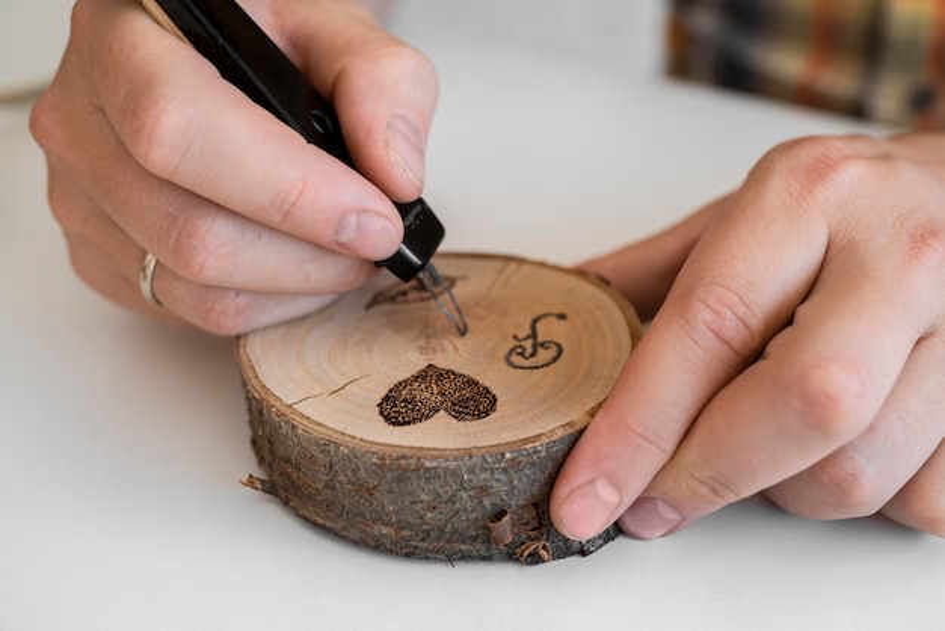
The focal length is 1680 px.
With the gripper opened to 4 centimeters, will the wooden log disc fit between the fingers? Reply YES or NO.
NO
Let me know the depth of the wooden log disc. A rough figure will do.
41 centimeters
